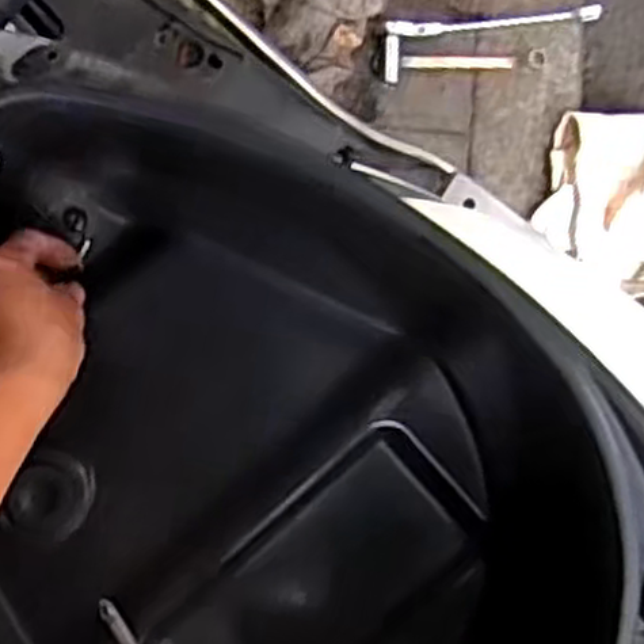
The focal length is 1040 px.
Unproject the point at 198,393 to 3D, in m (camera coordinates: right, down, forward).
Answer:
(-0.072, 0.042, 0.607)

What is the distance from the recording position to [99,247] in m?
0.647

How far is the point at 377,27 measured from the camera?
1093 millimetres

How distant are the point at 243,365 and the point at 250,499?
3.10 inches

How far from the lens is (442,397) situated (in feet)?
1.931

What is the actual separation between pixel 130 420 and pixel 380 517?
0.154 m

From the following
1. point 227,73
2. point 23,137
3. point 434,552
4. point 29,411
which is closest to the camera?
point 29,411

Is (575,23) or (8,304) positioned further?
(575,23)

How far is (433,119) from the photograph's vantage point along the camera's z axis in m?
1.109

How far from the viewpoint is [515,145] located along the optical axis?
111.7cm

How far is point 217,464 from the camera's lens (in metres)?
0.589

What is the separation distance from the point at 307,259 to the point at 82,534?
0.204 meters

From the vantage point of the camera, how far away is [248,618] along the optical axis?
1.909 ft

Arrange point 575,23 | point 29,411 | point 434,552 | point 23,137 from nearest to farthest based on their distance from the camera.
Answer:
point 29,411, point 434,552, point 23,137, point 575,23

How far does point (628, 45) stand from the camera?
1.182 m

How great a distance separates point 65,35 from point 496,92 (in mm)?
509

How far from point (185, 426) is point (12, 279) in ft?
0.442

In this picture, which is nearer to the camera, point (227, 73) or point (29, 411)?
point (29, 411)

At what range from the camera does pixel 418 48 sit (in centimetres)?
109.2

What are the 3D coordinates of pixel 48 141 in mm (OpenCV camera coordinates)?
(-170, -112, 634)

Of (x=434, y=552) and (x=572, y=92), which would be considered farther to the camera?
(x=572, y=92)

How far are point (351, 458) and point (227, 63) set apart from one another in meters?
0.329

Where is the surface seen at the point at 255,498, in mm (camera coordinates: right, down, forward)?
(-37, 98, 581)
